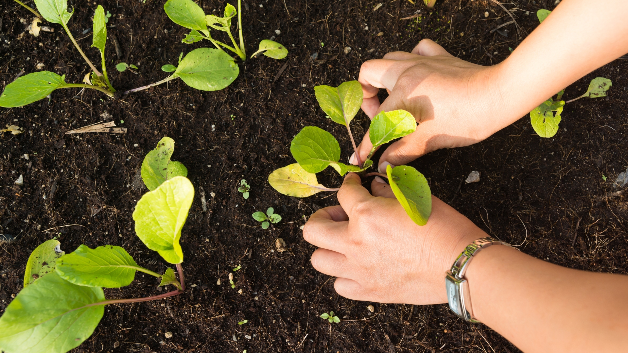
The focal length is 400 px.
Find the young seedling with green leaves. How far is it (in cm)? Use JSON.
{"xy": [328, 152], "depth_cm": 32.2}
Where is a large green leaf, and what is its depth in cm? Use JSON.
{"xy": [98, 267], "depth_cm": 29.1}
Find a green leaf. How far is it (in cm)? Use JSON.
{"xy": [165, 217], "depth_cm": 26.4}
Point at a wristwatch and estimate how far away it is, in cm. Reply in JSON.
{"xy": [460, 282], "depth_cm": 25.5}
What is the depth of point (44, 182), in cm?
37.7
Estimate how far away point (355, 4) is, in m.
0.397
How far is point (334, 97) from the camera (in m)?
0.331
